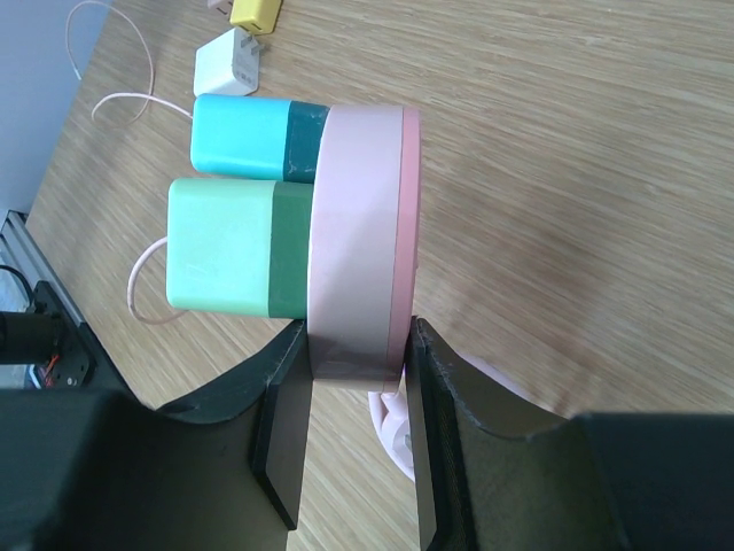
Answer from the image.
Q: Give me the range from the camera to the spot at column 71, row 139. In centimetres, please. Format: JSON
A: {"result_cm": 64.1}
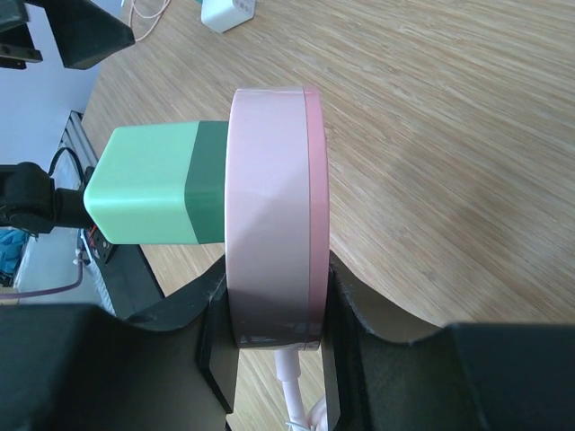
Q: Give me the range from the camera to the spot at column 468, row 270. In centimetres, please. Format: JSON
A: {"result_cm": 21.5}
